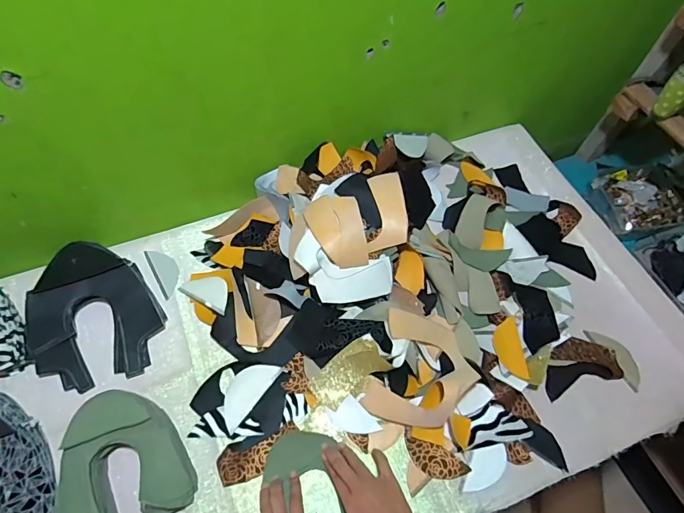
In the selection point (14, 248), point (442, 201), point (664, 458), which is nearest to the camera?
point (14, 248)

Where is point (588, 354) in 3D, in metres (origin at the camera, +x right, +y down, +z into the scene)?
(0.385, 0.154, 0.692)

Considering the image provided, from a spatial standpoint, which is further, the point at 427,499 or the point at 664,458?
the point at 664,458

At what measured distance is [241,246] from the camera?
2.421ft

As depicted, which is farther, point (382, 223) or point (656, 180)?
point (656, 180)

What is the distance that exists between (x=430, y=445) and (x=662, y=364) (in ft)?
1.27

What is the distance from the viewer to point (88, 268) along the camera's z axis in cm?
65.8

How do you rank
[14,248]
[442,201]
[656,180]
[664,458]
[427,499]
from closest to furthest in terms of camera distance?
[427,499] → [14,248] → [442,201] → [656,180] → [664,458]

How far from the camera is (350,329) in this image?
25.83 inches

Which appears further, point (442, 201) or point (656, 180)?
point (656, 180)

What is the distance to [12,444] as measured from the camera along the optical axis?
0.54 metres

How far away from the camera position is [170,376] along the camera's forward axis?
644 mm

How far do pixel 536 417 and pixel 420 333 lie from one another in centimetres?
20.4

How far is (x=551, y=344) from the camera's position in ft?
2.22

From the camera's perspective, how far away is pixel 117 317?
66.2 centimetres

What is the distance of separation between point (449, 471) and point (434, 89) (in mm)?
642

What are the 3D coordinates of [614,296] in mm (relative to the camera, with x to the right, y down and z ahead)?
(457, 67, 743)

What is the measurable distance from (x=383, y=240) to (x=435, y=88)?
0.34 metres

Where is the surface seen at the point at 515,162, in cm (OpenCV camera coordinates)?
(34.2, -18.7, 86.5)

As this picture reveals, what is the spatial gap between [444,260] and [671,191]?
0.58 metres

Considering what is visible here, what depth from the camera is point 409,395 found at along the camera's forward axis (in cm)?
63.4

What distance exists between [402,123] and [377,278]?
1.036 ft

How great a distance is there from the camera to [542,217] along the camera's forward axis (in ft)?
2.52
